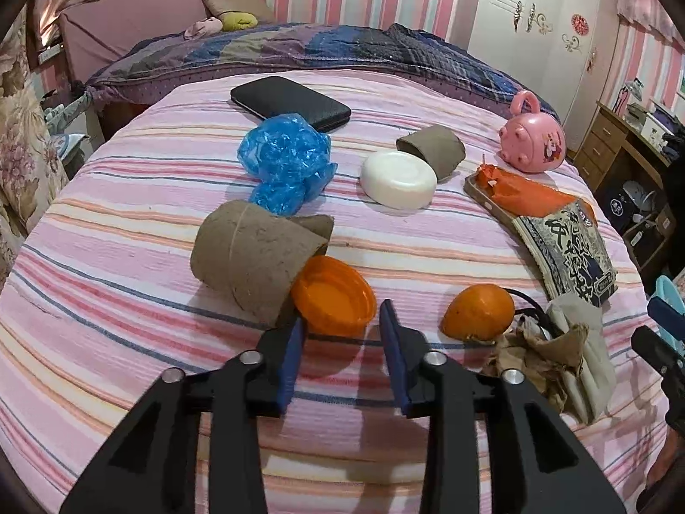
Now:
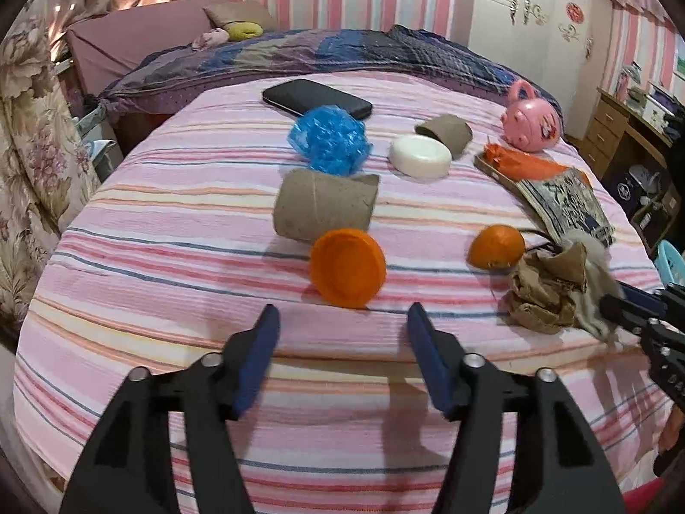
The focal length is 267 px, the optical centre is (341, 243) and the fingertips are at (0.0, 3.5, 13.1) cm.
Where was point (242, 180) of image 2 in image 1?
[185, 204]
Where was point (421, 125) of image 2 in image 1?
[404, 139]
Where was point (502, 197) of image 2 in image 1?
[494, 235]
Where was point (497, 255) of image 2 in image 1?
[478, 327]
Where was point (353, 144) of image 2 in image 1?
[309, 166]
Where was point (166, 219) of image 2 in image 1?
[104, 248]
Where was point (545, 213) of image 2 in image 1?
[544, 261]
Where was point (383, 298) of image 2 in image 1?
[327, 381]
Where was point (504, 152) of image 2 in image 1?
[500, 175]
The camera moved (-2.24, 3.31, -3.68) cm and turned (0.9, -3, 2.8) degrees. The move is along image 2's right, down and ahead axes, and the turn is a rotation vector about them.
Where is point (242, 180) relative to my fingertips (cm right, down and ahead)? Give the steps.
Same point in image 1: (185, 204)
Lens distortion: too large to triangulate
Depth by eye ~ 21.1 cm
Right of the camera ~ -8.4 cm
Down from the camera ~ -5.3 cm
From the fingertips = (right, down, depth) - fingertips = (-8.4, -5.3, 21.1) - (0.0, 3.5, 13.1) = (-8.4, -8.8, 8.0) cm
Would closing now pinch that exact spot? no
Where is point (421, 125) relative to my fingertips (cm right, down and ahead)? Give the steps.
Same point in image 1: (404, 139)
Lens distortion: too large to triangulate
Depth by eye ~ 25.4 cm
Right of the camera ~ 8.5 cm
Down from the camera ~ -12.4 cm
From the fingertips = (right, down, depth) - fingertips = (8.5, -12.4, 25.4) - (0.0, 3.5, 13.1) = (8.5, -15.9, 12.3) cm
Would closing now pinch that exact spot? no
